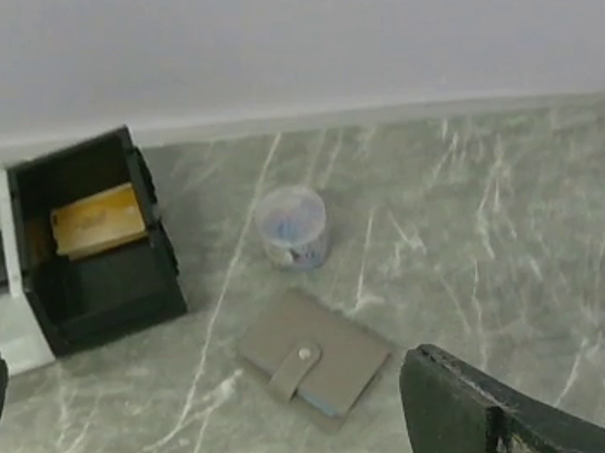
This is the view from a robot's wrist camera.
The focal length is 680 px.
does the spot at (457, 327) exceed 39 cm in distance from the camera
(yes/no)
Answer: Yes.
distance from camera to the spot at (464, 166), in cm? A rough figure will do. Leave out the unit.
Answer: 65
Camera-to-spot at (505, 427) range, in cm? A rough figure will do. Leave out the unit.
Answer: 10
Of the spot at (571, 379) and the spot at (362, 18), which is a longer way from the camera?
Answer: spot at (362, 18)
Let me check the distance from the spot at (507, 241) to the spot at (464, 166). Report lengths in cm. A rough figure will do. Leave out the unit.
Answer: 9
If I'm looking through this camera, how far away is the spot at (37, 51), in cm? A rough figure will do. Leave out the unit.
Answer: 63
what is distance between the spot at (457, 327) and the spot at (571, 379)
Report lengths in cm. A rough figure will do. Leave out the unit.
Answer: 9
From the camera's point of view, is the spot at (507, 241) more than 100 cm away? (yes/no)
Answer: No.
